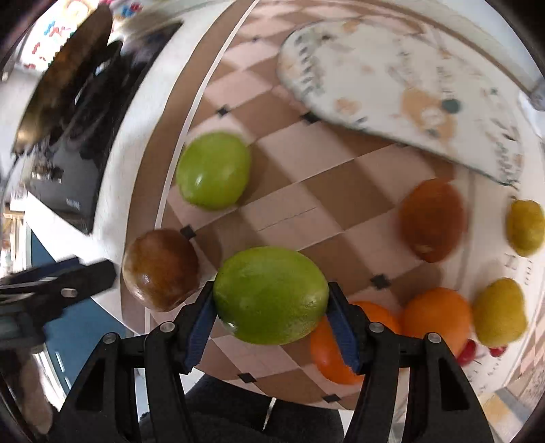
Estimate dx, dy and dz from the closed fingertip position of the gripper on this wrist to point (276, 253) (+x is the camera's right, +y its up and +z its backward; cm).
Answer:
(0.2, 2.6, 2.4)

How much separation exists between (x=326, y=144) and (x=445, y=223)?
0.103 m

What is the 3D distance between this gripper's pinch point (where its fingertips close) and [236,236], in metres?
0.053

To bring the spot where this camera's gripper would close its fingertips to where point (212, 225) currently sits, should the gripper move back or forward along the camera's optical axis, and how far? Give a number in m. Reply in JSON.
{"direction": "forward", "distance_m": 0.037}

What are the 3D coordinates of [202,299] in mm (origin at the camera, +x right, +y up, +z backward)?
(-34, -34, -96)

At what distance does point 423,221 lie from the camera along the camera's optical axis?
3.73 inches

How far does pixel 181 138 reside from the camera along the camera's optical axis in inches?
6.96

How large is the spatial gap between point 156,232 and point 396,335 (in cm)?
15.6

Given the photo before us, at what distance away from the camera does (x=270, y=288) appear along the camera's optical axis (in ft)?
0.310

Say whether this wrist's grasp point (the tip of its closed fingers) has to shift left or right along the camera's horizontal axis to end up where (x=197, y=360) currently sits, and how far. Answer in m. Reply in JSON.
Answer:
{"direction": "left", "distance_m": 0.032}

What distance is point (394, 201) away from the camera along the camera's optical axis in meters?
0.137

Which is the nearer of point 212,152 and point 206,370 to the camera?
point 212,152

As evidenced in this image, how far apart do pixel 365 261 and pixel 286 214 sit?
0.221 feet

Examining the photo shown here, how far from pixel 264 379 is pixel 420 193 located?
0.186m

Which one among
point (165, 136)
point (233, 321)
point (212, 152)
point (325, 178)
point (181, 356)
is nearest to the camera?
point (181, 356)

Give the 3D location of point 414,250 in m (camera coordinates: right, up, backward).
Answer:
(0.087, -0.012, -0.107)

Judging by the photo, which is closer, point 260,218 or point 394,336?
point 394,336

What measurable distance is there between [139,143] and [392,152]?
0.834ft

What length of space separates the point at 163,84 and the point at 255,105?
0.144m

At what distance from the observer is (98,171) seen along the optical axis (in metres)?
0.206

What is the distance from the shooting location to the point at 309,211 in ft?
0.494

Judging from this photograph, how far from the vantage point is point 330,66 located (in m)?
0.142

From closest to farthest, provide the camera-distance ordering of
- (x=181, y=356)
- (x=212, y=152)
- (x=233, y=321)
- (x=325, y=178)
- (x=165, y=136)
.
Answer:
(x=181, y=356), (x=233, y=321), (x=212, y=152), (x=325, y=178), (x=165, y=136)

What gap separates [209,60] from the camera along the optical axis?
178 millimetres

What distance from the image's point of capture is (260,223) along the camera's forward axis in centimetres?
15.7

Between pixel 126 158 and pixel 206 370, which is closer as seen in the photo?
pixel 206 370

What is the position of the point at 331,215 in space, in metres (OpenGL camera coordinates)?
(0.044, 0.011, -0.147)
